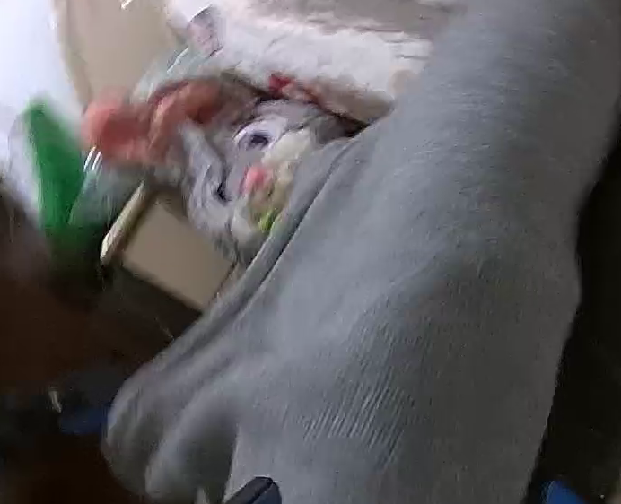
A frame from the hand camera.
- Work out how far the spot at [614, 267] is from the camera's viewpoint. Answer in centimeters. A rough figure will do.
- The depth is 26 centimeters.
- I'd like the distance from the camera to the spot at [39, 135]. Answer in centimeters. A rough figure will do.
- Depth: 83 centimeters.
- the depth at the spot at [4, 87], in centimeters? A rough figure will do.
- Approximately 128 centimeters.
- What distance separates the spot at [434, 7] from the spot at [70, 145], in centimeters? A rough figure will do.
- About 50 centimeters.
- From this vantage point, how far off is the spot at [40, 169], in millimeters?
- Approximately 814 millimeters.
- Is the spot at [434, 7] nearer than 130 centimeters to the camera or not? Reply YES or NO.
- YES
